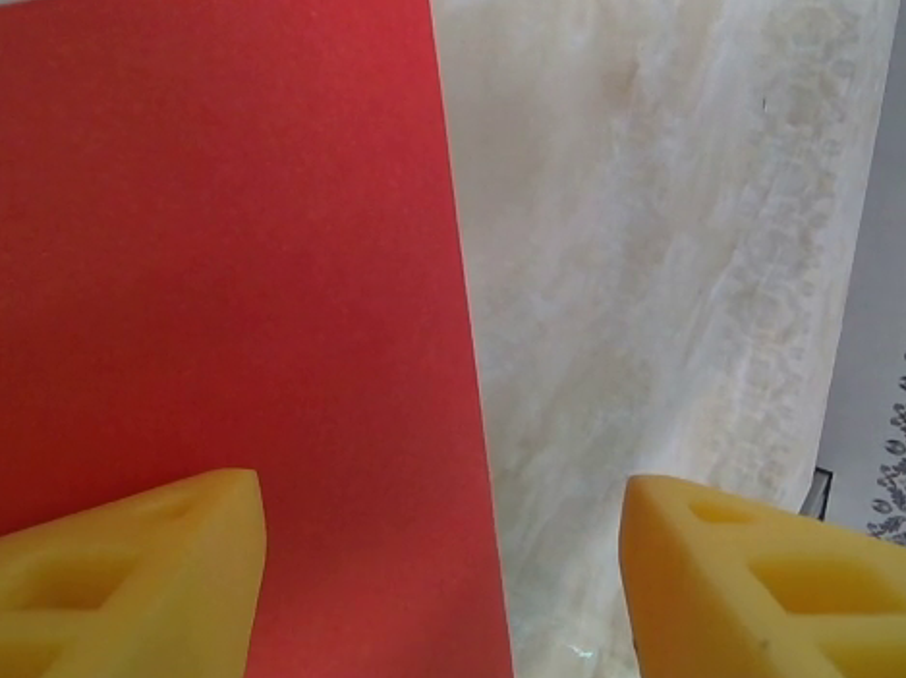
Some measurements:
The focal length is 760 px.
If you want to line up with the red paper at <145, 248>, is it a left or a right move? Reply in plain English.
The lateral correction needed for the red paper at <145, 248> is to the left.
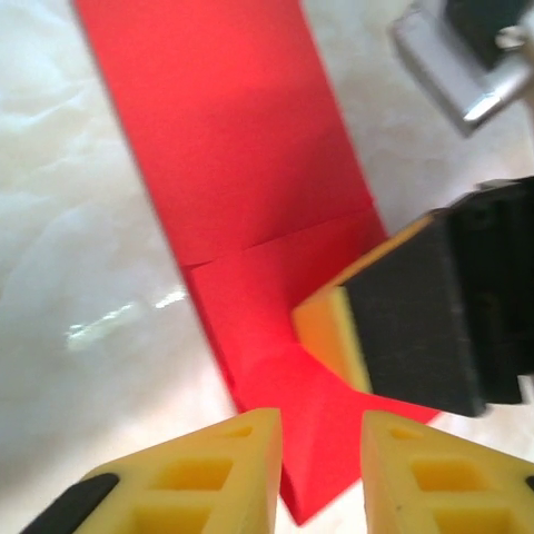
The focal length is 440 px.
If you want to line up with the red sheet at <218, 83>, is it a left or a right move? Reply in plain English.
The lateral correction needed for the red sheet at <218, 83> is to the left.
